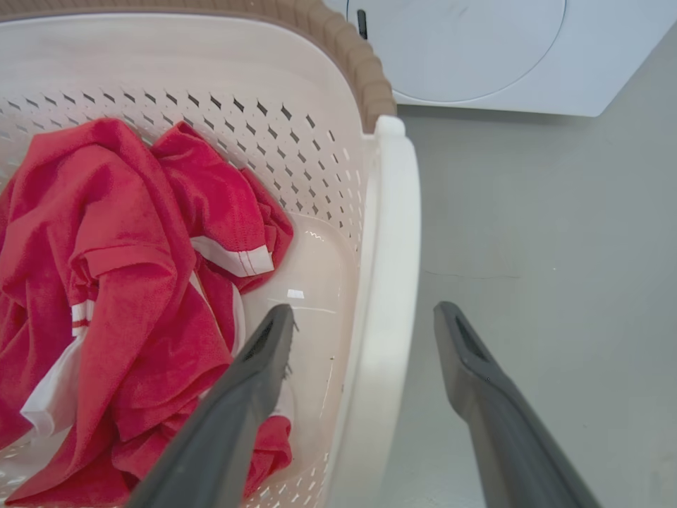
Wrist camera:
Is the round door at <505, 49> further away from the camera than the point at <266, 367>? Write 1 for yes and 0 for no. 1
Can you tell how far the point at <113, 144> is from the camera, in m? It's roughly 0.180 m from the lens.
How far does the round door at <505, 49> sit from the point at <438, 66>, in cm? ~3.7 cm
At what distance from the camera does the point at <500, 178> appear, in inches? 9.3 in or so.
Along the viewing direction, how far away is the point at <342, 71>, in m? Approximately 0.121 m.
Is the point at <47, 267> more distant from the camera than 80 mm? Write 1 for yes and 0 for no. 1
